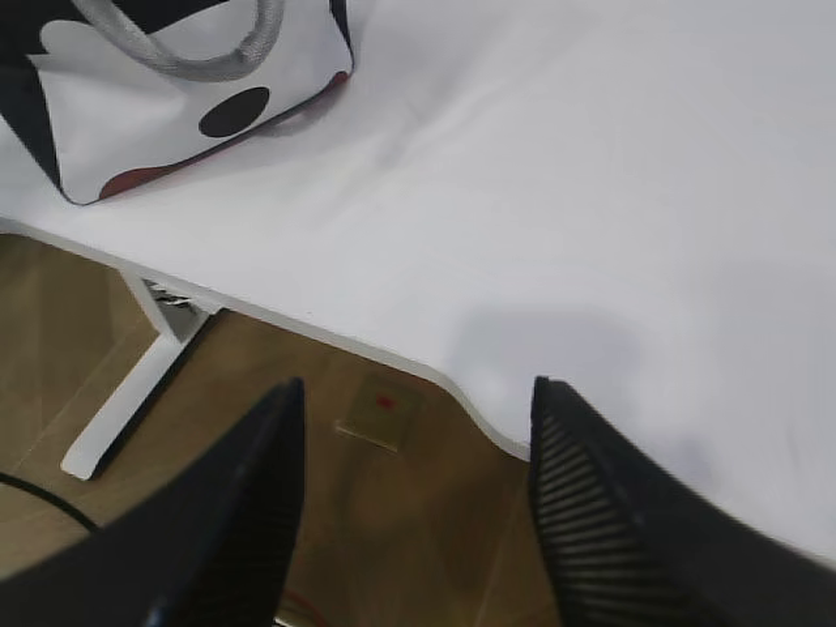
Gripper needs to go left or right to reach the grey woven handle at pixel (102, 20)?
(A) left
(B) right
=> A
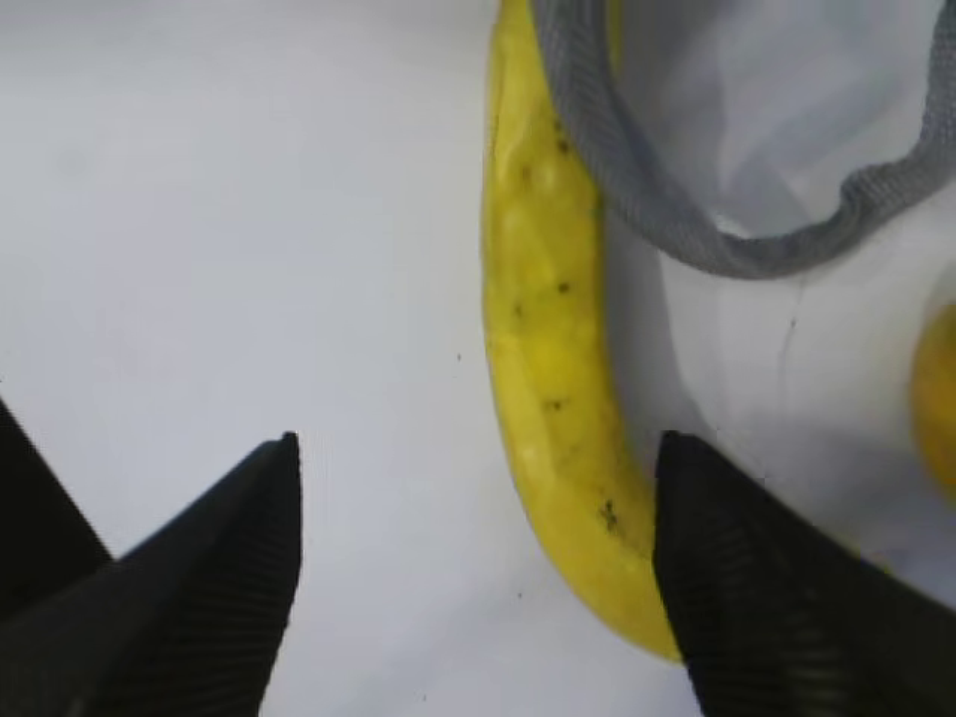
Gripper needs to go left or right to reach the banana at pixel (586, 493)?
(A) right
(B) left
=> A
